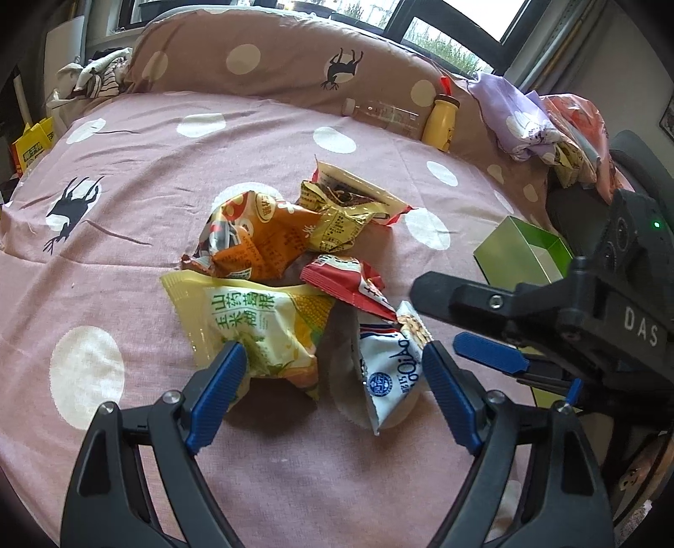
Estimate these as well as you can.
Give the pixel coordinates of a yellow bottle. If it isn't there, say n/a.
Answer:
(440, 127)
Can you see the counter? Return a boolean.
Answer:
false
Work out how far pixel (317, 325) is from the camera's viewpoint. Reply in plain English.
Answer:
5 inches.
Point to a yellow packet. If it isn't there, say n/a.
Answer:
(257, 333)
